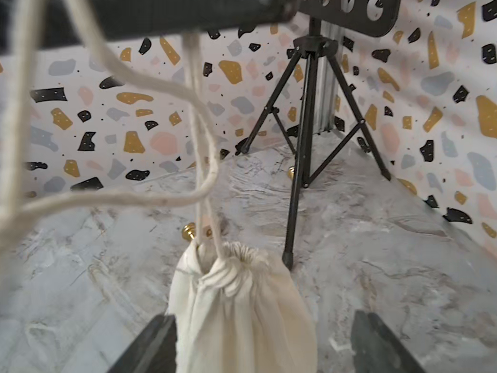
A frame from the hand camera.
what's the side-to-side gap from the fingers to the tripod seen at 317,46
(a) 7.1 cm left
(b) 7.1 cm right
(b) 7.1 cm right
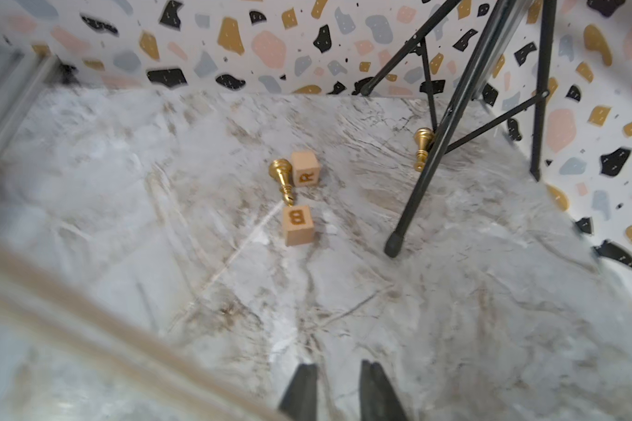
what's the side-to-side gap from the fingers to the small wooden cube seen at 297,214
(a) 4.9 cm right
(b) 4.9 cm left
(b) 4.9 cm left
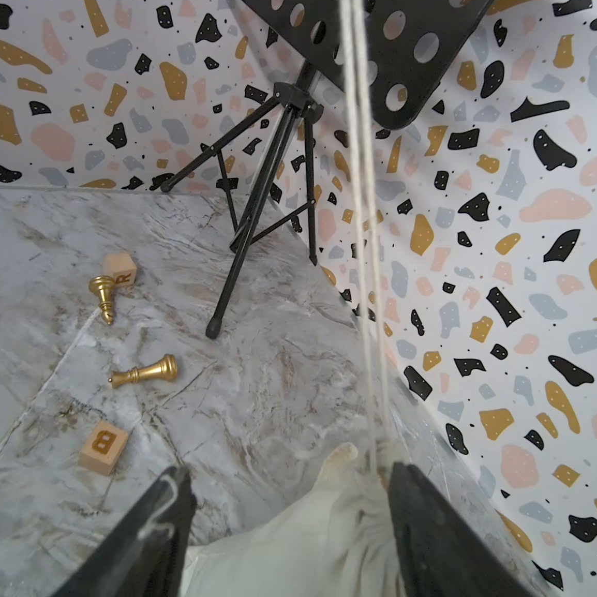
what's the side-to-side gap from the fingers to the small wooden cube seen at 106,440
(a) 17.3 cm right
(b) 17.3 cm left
(b) 17.3 cm left
